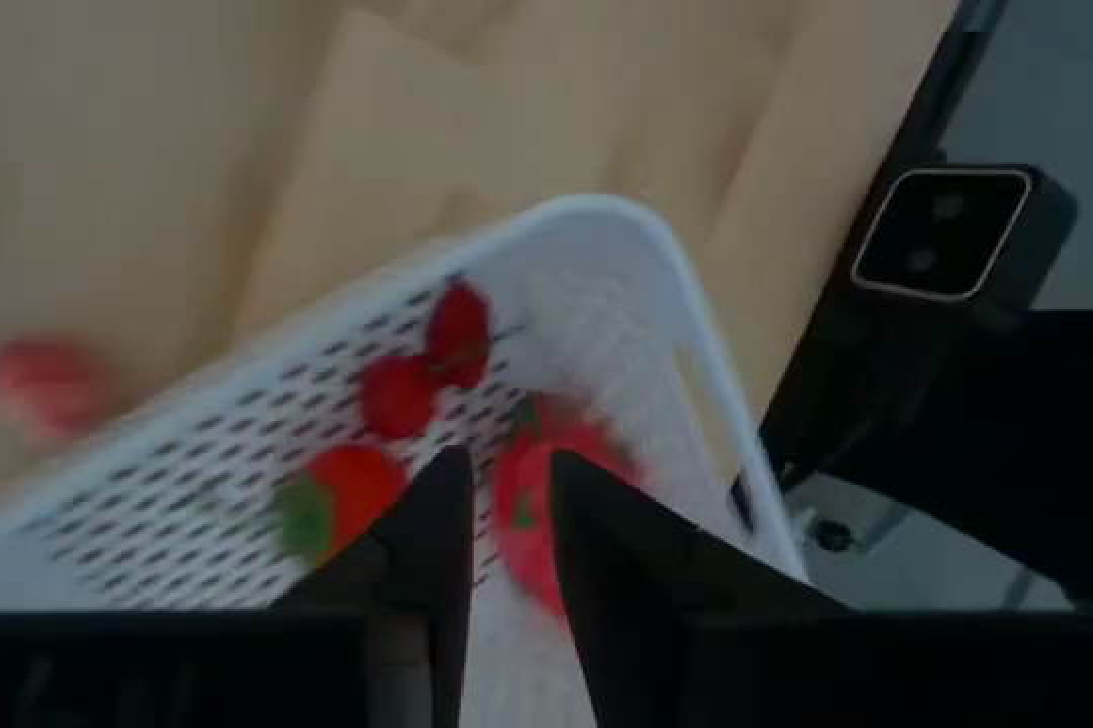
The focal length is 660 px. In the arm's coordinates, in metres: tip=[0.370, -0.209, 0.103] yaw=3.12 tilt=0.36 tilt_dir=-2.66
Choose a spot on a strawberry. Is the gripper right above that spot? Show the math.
Strawberry: pixel (456, 340)
Going straight down, the gripper lands at: (391, 386)
Error right in the image ≈ 0.022 m
Error up in the image ≈ 0.012 m
Image right, in the arm's axes = (cos(yaw), sin(yaw)) = (cos(3.12), sin(3.12)) = (-1.000, 0.022)
Image up, in the arm's axes = (-sin(yaw), cos(yaw)) = (-0.022, -1.000)
Move = error right × image right + error up × image up = 0.022 × (-1.000, 0.022) + 0.012 × (-0.022, -1.000) = (-0.022, -0.012) m
Target = tip + move = (0.370, -0.209) + (-0.022, -0.012) = (0.348, -0.221) m
Length of the move = √((-0.022)² + (-0.012)²) = 0.025 m
Lined up (within 0.02 m)? 0.025 ≥ 0.02, so no
